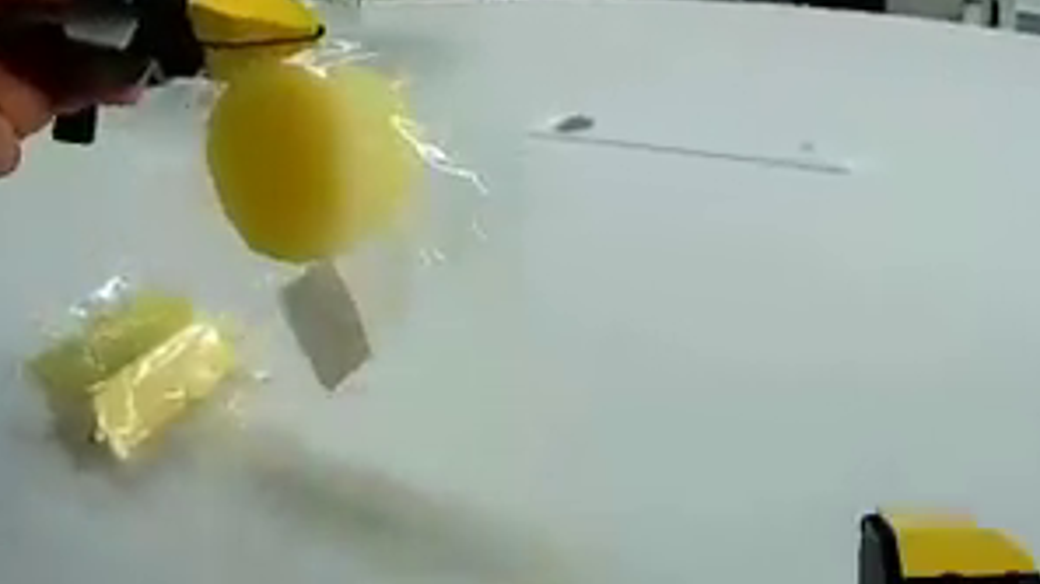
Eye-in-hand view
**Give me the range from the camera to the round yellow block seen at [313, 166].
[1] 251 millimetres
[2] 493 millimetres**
1

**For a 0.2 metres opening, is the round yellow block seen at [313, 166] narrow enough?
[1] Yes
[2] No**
1

